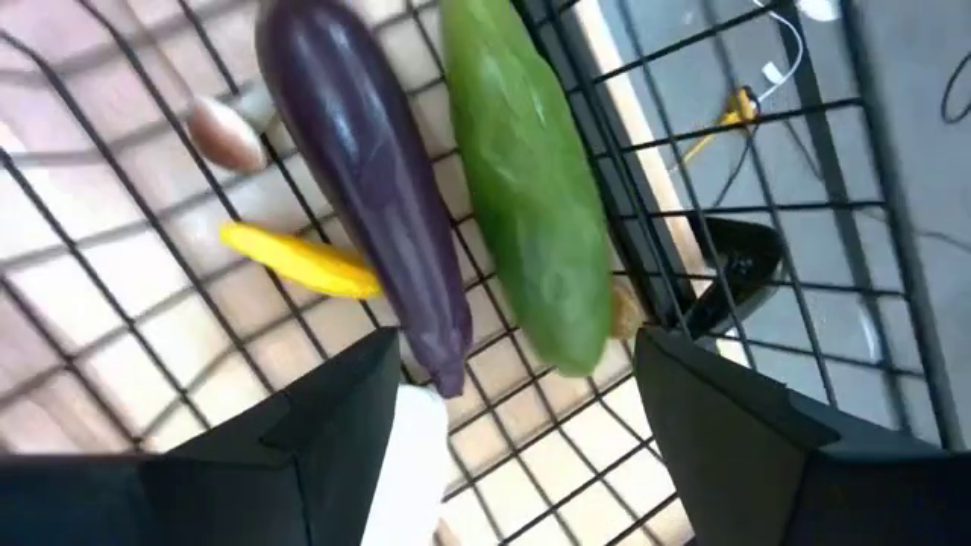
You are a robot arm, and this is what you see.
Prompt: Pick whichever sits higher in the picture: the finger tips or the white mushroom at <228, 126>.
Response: The white mushroom at <228, 126>.

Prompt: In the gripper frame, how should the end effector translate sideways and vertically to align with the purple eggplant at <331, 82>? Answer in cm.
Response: Left: 6.1 centimetres and up: 5.6 centimetres.

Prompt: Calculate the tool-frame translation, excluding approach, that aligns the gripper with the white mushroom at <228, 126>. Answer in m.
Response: Left: 0.097 metres and up: 0.042 metres.

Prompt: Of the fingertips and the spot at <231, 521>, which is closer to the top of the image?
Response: The fingertips.

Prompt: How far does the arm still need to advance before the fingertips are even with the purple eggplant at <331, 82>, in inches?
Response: 3.1 inches.

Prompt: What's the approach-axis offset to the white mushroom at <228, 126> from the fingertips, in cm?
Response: 7.7 centimetres.

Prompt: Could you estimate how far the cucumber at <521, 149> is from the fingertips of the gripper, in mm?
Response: 96 millimetres.

